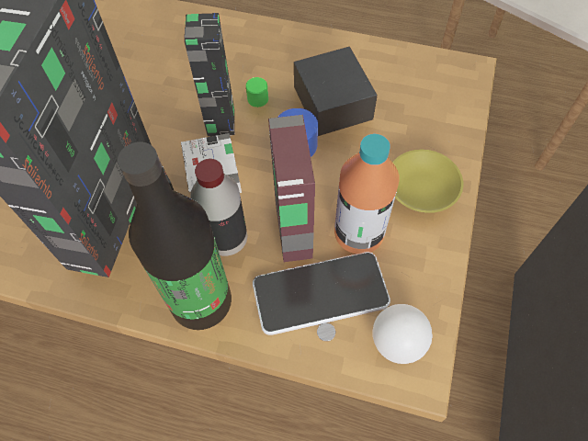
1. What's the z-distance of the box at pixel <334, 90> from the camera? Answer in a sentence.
The box at pixel <334, 90> lies at roughly 780 mm from the camera.
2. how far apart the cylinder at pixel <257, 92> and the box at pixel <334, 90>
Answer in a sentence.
The direct distance between the cylinder at pixel <257, 92> and the box at pixel <334, 90> works out to 114 mm.
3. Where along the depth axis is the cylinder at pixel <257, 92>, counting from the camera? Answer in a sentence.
The cylinder at pixel <257, 92> sits 810 mm from the camera.
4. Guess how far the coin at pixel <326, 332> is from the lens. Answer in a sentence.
The range from the camera to the coin at pixel <326, 332> is 667 mm.
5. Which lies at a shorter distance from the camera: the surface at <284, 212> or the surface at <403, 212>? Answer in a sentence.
Of the surface at <284, 212> and the surface at <403, 212>, nearest the camera position is the surface at <284, 212>.
